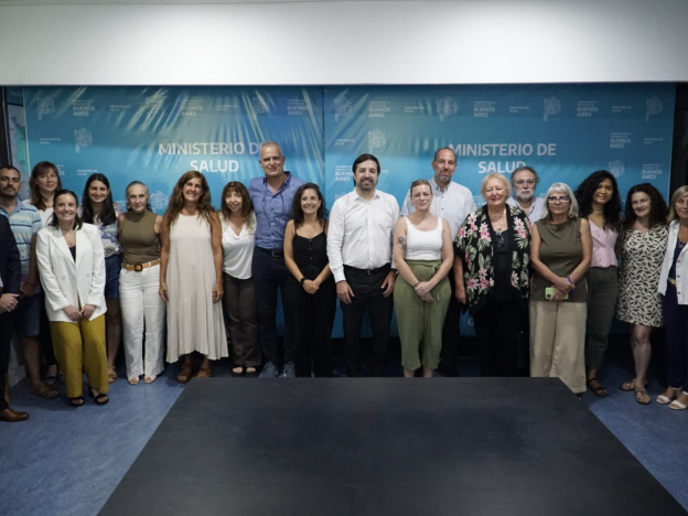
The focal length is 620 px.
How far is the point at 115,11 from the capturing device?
5.06m

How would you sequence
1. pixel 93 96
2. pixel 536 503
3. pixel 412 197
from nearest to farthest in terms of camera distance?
pixel 536 503 → pixel 412 197 → pixel 93 96

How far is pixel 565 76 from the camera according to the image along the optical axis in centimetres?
514

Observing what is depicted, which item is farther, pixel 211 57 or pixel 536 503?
pixel 211 57

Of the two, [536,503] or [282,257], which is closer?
[536,503]

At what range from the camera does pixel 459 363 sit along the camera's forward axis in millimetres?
5541

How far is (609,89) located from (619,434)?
2930 millimetres

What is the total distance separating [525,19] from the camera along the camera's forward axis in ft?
16.7

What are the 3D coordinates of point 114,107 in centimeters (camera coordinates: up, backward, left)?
(130, -532, 198)

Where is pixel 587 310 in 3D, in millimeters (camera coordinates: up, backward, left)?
(-397, -4748, -1844)

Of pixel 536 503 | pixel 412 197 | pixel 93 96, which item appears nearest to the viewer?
pixel 536 503

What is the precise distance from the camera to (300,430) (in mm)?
2185

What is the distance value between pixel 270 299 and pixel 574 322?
2292mm

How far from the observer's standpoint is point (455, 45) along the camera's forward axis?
5109 mm

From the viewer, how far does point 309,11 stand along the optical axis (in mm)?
5058

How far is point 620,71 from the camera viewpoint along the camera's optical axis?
202 inches

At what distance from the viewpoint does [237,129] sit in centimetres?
537

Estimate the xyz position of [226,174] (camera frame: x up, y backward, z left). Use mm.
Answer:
(732, -5438, 1033)

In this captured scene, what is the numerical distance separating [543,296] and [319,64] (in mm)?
2562

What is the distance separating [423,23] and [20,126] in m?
3.54

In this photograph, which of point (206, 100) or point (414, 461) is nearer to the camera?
point (414, 461)

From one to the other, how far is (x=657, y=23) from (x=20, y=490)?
563 centimetres

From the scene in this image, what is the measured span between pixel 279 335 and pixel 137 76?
255 cm
